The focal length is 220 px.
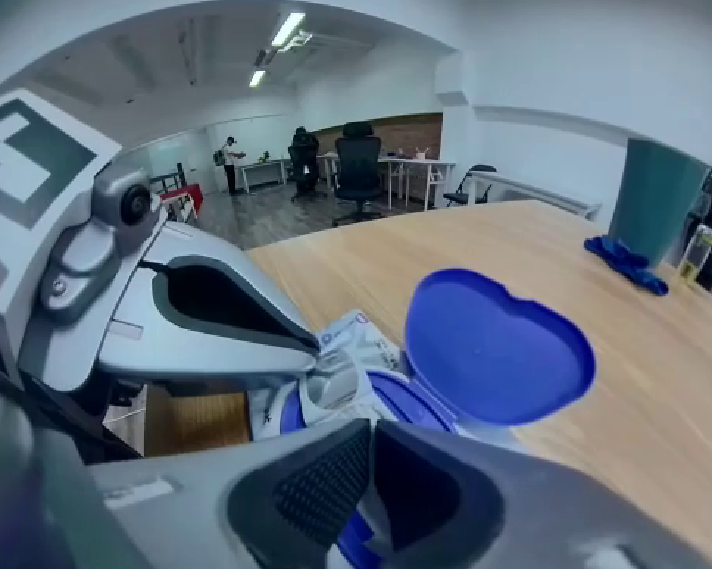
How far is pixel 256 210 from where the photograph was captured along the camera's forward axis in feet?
11.99

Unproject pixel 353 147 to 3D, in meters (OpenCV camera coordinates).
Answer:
(-0.044, -1.522, 2.303)

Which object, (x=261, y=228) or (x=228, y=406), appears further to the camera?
(x=261, y=228)

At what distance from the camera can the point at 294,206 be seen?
3665mm

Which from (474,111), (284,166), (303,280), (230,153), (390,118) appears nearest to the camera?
(303,280)

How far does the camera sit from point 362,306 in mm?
211

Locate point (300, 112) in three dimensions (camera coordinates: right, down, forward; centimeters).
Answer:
(-153.2, -461.8, 521.9)

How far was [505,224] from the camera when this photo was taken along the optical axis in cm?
43.0

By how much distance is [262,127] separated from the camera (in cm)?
504.1

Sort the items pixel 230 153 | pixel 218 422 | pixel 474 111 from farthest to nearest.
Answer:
pixel 230 153 > pixel 474 111 > pixel 218 422

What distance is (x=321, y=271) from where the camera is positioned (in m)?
0.27

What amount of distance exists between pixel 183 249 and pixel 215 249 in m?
0.02

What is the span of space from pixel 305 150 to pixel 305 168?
29.5 cm

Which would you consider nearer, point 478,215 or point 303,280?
point 303,280

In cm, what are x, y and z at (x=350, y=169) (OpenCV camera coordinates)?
(-7.2, -129.4, 239.4)

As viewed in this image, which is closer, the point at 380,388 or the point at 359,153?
the point at 380,388

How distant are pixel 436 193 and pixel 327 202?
1.82 meters

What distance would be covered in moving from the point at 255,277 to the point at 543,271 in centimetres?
35.4

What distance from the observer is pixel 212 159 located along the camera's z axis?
490.8 centimetres

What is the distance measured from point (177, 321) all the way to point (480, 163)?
10.311 ft

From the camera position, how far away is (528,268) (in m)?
0.26

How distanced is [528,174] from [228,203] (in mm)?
5344

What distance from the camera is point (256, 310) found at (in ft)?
0.40
